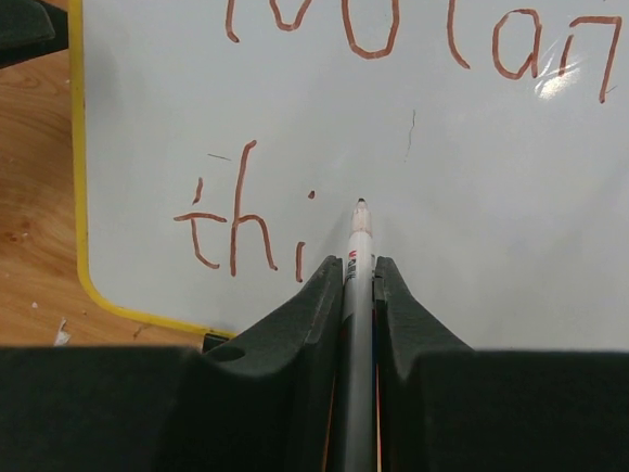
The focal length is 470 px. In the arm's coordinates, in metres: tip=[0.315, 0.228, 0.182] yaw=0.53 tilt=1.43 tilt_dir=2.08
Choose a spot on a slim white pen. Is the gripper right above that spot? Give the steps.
Slim white pen: at (359, 250)
Going straight down, the gripper lands at: (362, 270)
Gap right in the image ~ -0.001 m
Gap up in the image ~ 0.005 m
Image right, in the arm's axes = (cos(yaw), sin(yaw)) = (cos(0.53), sin(0.53)) = (0.863, 0.506)
Image up, in the arm's axes = (-sin(yaw), cos(yaw)) = (-0.506, 0.863)
Move = gap right * image right + gap up * image up = -0.001 * (0.863, 0.506) + 0.005 * (-0.506, 0.863) = (-0.003, 0.004) m
New position = tip + move = (0.315, 0.228) + (-0.003, 0.004) = (0.312, 0.232) m
Distance to move = sqrt((-0.003)**2 + 0.004**2) = 0.005 m
Lined up (within 0.02 m)? 0.005 < 0.02, so yes
